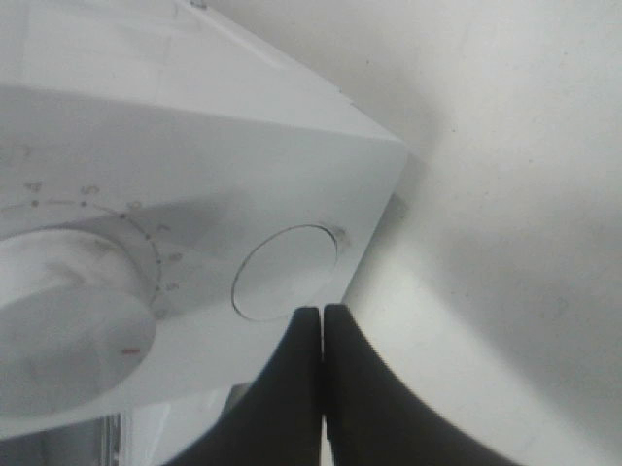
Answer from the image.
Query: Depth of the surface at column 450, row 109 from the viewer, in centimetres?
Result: 15.1
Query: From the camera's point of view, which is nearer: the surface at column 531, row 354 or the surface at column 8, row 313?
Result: surface at column 8, row 313
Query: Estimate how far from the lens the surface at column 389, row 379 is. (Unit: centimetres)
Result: 8.6
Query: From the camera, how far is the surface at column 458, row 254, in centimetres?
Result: 14.7
